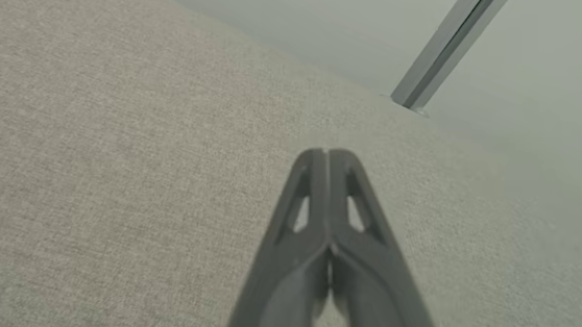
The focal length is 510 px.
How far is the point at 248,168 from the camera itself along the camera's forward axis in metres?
0.288

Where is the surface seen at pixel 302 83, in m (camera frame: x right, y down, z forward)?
(0.010, -0.064, 0.400)

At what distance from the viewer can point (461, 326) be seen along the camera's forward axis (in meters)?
0.273

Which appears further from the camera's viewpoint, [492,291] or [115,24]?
[115,24]

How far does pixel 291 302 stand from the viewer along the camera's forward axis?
7.4cm

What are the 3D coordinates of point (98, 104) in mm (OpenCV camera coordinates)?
(-100, -31, 273)

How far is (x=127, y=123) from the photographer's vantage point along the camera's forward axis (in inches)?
10.74

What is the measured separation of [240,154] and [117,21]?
140mm

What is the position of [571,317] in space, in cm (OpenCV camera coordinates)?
(18.5, 10.2, 32.5)

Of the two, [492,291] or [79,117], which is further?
[492,291]

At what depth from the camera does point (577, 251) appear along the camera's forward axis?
0.403m

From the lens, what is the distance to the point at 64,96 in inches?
10.49

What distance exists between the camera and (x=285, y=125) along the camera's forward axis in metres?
0.338

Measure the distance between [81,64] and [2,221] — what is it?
118 mm

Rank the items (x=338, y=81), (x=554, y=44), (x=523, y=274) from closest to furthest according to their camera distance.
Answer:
(x=523, y=274), (x=338, y=81), (x=554, y=44)

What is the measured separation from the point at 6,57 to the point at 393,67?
59.4 centimetres

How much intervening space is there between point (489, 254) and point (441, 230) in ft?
0.131

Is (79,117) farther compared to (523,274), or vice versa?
(523,274)

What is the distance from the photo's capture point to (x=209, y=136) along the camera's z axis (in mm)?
293

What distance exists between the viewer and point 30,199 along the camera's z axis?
217 millimetres

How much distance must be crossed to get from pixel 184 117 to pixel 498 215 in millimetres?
246

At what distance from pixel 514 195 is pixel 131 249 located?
1.092ft

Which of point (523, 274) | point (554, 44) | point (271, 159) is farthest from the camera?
point (554, 44)
